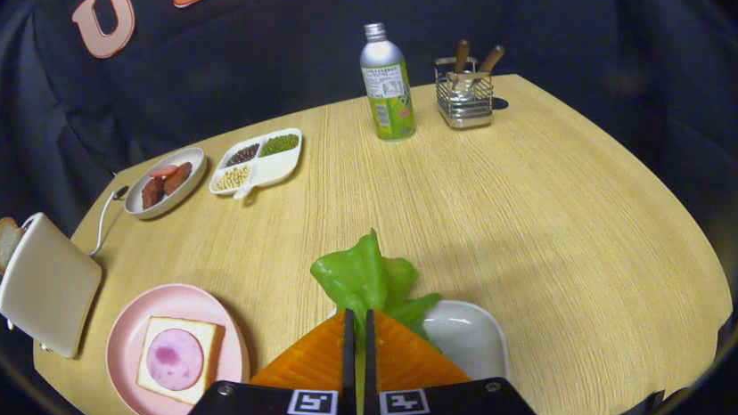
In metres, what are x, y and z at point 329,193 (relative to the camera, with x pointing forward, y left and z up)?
(0.363, 0.050, 0.020)

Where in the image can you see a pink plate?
[126, 339]

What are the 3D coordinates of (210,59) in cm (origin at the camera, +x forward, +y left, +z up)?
(55.1, 38.7, 41.3)

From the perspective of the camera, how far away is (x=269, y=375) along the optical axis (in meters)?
0.082

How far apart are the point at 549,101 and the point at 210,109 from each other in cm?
79.5

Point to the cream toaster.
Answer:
(48, 295)

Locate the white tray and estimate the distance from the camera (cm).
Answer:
(473,335), 18.2 cm

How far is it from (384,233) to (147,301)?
0.284 m

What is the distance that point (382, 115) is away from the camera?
38.0 centimetres

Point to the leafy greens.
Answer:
(366, 280)

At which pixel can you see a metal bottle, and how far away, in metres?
(387,84), 0.338 metres

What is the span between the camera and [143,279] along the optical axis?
0.309 meters

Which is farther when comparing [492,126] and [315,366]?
[492,126]

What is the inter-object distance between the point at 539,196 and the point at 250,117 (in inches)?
27.04

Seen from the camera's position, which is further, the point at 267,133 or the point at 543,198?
the point at 267,133

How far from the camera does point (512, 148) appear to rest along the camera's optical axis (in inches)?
13.61

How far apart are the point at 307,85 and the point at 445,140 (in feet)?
1.331

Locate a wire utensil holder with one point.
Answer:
[465, 94]

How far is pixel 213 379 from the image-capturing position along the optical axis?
0.558 ft

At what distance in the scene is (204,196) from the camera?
42.2 centimetres

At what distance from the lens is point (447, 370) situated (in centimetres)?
8.8

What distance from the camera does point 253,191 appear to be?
0.402m
